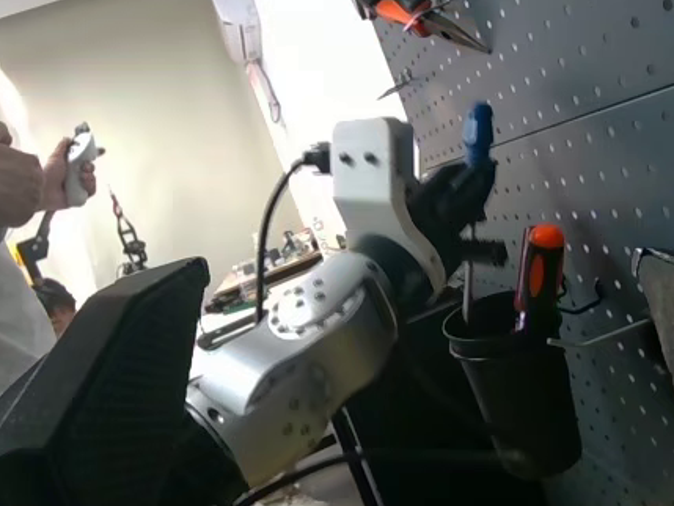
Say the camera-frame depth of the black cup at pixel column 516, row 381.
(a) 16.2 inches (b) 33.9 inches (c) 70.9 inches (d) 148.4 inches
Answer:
a
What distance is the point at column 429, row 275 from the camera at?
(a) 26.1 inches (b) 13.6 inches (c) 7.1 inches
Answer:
b
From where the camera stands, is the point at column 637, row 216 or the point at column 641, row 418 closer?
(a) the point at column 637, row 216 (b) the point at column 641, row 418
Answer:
a
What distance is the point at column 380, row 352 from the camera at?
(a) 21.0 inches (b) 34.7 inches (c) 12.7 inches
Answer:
c
